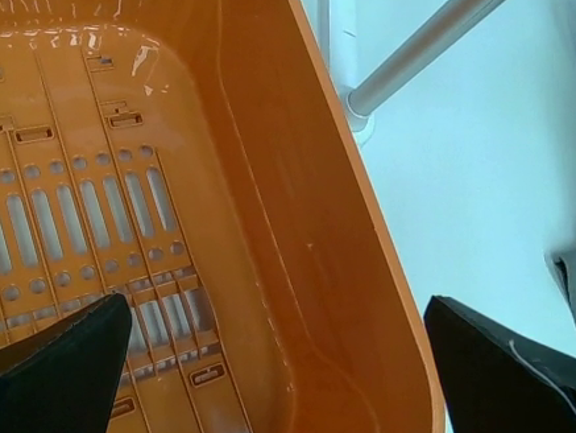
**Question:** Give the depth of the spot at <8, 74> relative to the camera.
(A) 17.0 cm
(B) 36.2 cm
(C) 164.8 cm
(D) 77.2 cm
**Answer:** B

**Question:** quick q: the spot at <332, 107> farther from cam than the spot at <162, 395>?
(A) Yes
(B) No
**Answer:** B

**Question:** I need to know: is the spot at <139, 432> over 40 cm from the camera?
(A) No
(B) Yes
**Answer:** A

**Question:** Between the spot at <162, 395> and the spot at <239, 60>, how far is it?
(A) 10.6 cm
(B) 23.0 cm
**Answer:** B

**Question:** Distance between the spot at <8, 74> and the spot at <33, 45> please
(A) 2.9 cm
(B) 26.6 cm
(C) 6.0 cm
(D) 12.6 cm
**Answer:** A

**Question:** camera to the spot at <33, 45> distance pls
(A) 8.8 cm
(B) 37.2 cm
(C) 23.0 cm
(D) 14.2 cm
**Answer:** B

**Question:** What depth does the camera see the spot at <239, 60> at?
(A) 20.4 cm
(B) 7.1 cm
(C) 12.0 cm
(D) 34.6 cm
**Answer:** D

